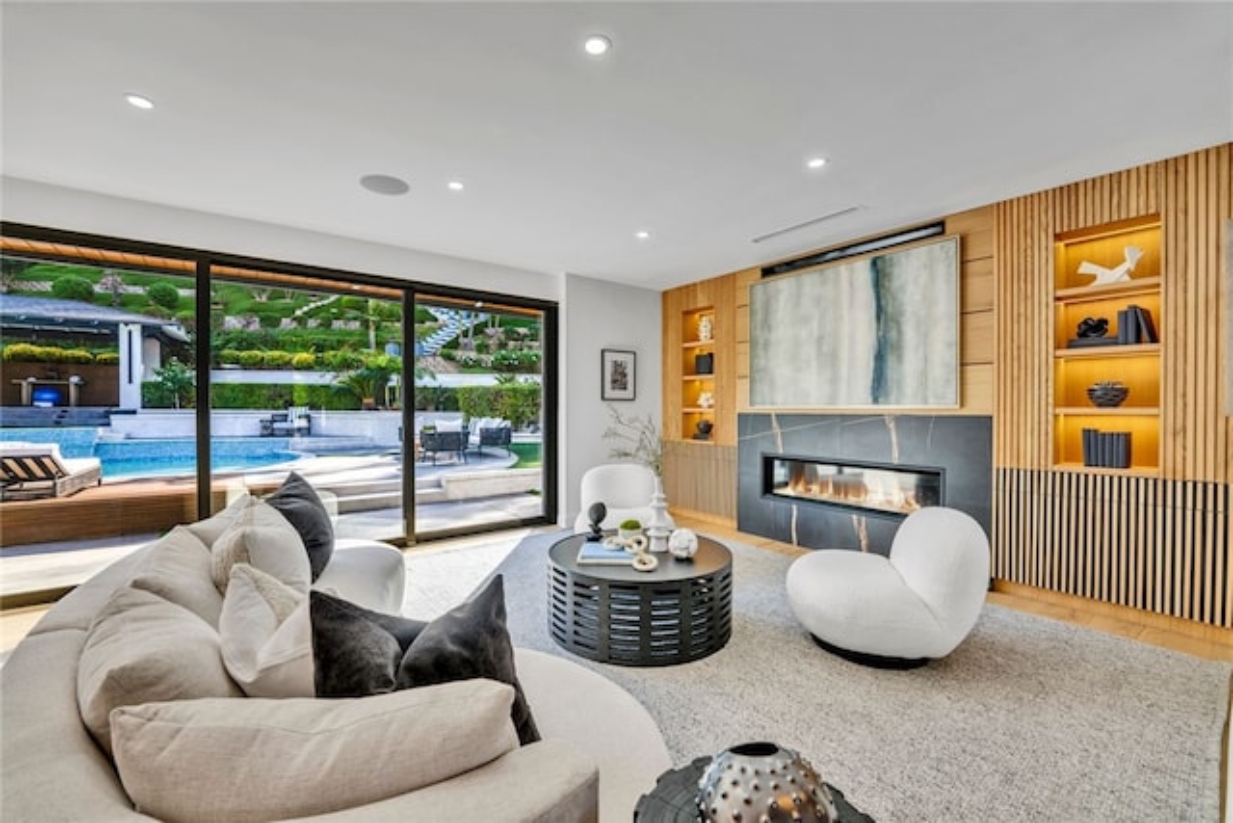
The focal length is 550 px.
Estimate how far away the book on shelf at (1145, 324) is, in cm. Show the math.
Edge pixels: (1140, 306), (1147, 343)
Actual size ≈ 22.4 cm
Size in the image = √((1147 − 1140)² + (343 − 306)²) = 38 px
Distance = focal length × actual size / size in the image = 550 × 22.4 / 38 = 324.2 cm
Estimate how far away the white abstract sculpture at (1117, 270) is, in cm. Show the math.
Edge pixels: (1077, 273), (1142, 251)
Actual size ≈ 42.2 cm
Size in the image = √((1142 − 1077)² + (273 − 251)²) = 69 px
Distance = focal length × actual size / size in the image = 550 × 42.2 / 69 = 336.4 cm
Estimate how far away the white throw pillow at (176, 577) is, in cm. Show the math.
Edge pixels: (137, 563), (221, 605)
Actual size ≈ 26.3 cm
Size in the image = √((221 − 137)² + (605 − 563)²) = 94 px
Distance = focal length × actual size / size in the image = 550 × 26.3 / 94 = 153.9 cm
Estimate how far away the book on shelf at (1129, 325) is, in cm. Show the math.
Edge pixels: (1126, 306), (1129, 345)
Actual size ≈ 22.8 cm
Size in the image = √((1129 − 1126)² + (345 − 306)²) = 39 px
Distance = focal length × actual size / size in the image = 550 × 22.8 / 39 = 321.5 cm
